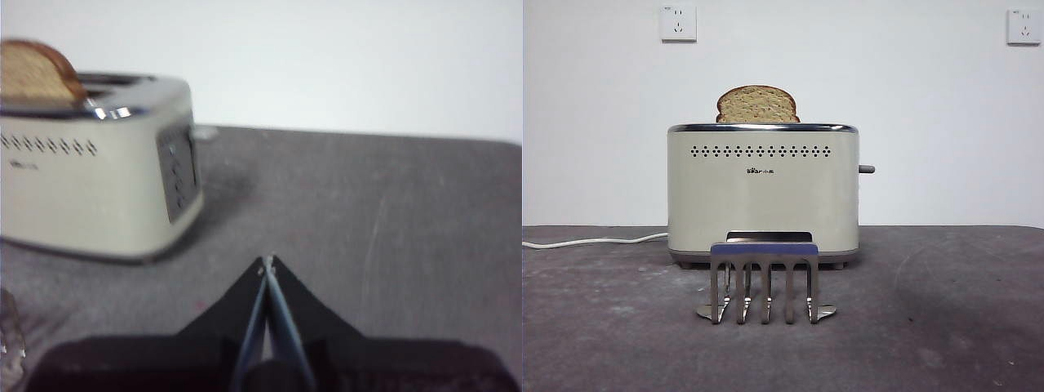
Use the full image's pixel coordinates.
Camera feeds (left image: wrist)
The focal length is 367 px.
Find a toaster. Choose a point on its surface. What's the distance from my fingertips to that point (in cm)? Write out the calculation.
Where the fingertips would meet: pixel (270, 282), depth ≈ 12.3 cm
Toaster: pixel (90, 169), depth ≈ 34.0 cm
Ahead = object depth − fingertip depth = 34.0 − 12.3 = 21.7 cm
Right of the fingertips ≈ -16.4 cm
Down from the fingertips ≈ -5.4 cm
Total distance = √(ahead² + right² + down²) = √(21.7² + (-16.4)² + (-5.4)²) = 27.7 cm
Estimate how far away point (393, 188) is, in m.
0.554
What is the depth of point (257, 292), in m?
0.100
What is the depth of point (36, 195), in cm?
37.0
